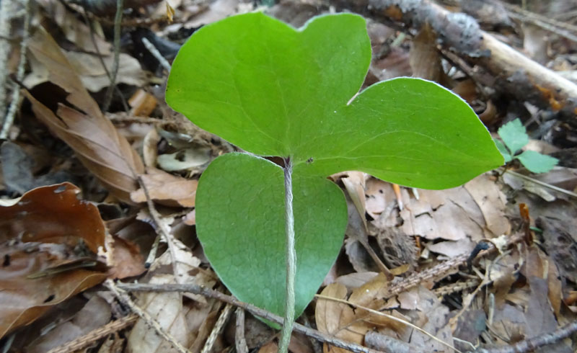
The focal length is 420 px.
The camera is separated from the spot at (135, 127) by 16 cm.
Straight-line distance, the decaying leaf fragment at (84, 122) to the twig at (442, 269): 13 cm.
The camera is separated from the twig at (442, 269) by 13 cm.
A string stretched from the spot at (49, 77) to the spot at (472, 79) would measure 17 cm.
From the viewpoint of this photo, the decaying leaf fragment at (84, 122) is 14 cm away.
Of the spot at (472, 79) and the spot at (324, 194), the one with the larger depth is the spot at (472, 79).
